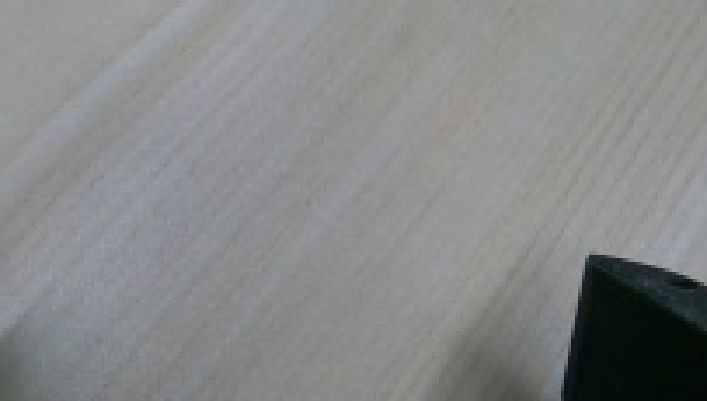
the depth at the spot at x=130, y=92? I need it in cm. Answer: ~12.2 centimeters.
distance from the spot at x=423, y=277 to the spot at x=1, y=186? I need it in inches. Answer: ~2.6 inches.
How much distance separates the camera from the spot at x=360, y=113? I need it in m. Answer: ~0.128 meters.
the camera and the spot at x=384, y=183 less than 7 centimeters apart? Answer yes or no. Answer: No.
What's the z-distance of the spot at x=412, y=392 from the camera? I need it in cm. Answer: ~10.8 centimeters.
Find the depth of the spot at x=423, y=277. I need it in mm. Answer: ~116 millimeters.
